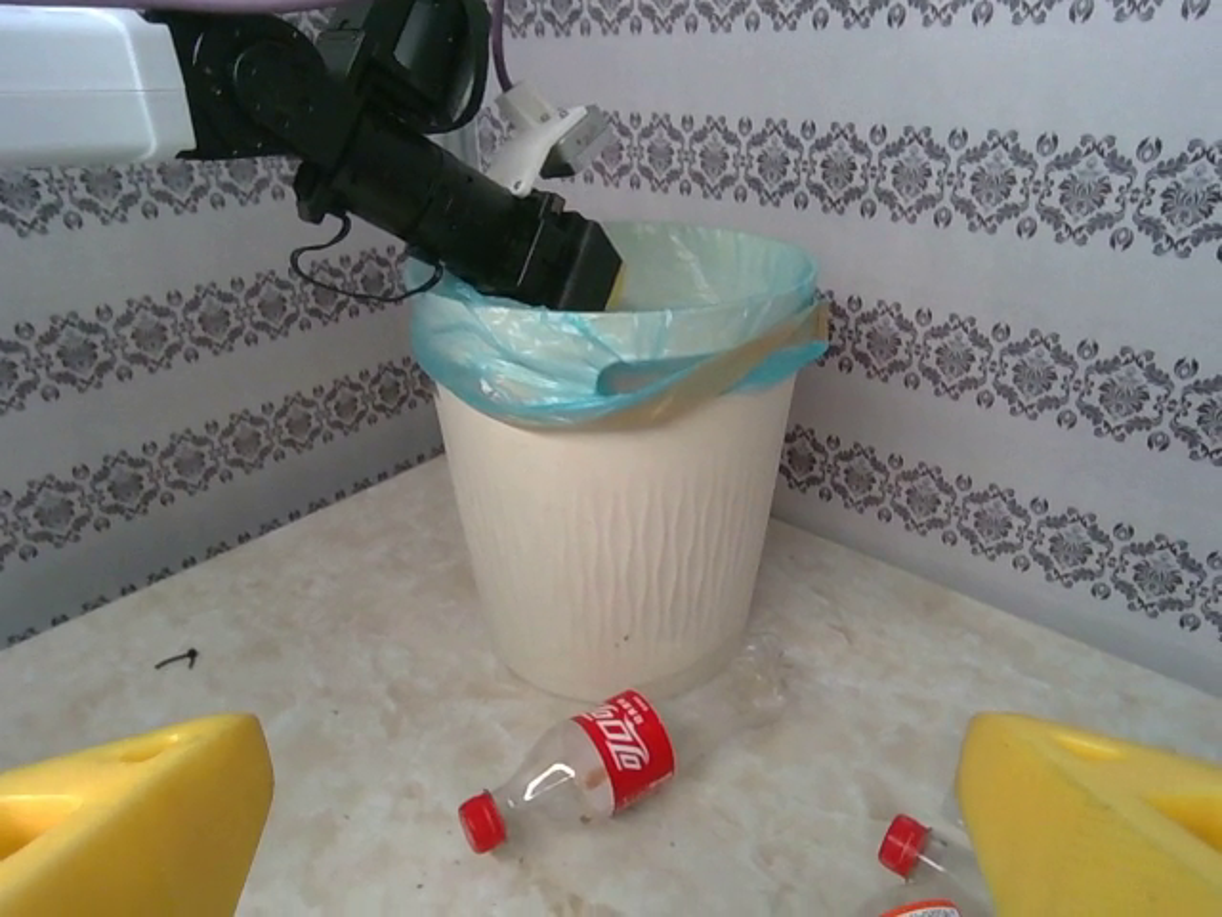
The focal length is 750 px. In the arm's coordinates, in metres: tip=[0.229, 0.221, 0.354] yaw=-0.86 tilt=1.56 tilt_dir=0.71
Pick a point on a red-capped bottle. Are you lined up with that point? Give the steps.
Red-capped bottle: at (902, 843)
Going straight down, the gripper lands: below the picture
Error right in the picture ≈ 0.154 m
Error up in the picture ≈ 0.203 m
Picture right, in the arm's axes = (cos(yaw), sin(yaw)) = (cos(-0.86), sin(-0.86)) = (0.652, -0.758)
Picture up, in the arm's axes = (-sin(yaw), cos(yaw)) = (0.758, 0.652)
Move = error right × picture right + error up × picture up = 0.154 × (0.652, -0.758) + 0.203 × (0.758, 0.652) = (0.254, 0.016) m
New position = tip + move = (0.229, 0.221) + (0.254, 0.016) = (0.483, 0.237) m
Distance to move = √(0.254² + 0.016²) = 0.255 m
Lined up (within 0.02 m)? 0.255 ≥ 0.02, so no
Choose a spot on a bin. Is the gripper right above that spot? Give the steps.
Bin: at (611, 516)
Going straight down, the gripper lands: below the picture
Error right in the picture ≈ -0.001 m
Error up in the picture ≈ 0.327 m
Picture right, in the arm's axes = (cos(yaw), sin(yaw)) = (cos(-0.86), sin(-0.86)) = (0.652, -0.758)
Picture up, in the arm's axes = (-sin(yaw), cos(yaw)) = (0.758, 0.652)
Move = error right × picture right + error up × picture up = -0.001 × (0.652, -0.758) + 0.327 × (0.758, 0.652) = (0.247, 0.214) m
New position = tip + move = (0.229, 0.221) + (0.247, 0.214) = (0.476, 0.435) m
Distance to move = √(0.247² + 0.214²) = 0.327 m
Lined up (within 0.02 m)? 0.327 ≥ 0.02, so no
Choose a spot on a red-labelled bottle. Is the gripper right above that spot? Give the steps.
Red-labelled bottle: at (583, 768)
Going straight down, the gripper lands: below the picture
Error right in the picture ≈ -0.021 m
Error up in the picture ≈ 0.249 m
Picture right, in the arm's axes = (cos(yaw), sin(yaw)) = (cos(-0.86), sin(-0.86)) = (0.652, -0.758)
Picture up, in the arm's axes = (-sin(yaw), cos(yaw)) = (0.758, 0.652)
Move = error right × picture right + error up × picture up = -0.021 × (0.652, -0.758) + 0.249 × (0.758, 0.652) = (0.175, 0.178) m
New position = tip + move = (0.229, 0.221) + (0.175, 0.178) = (0.404, 0.399) m
Distance to move = √(0.175² + 0.178²) = 0.250 m
Lined up (within 0.02 m)? 0.250 ≥ 0.02, so no
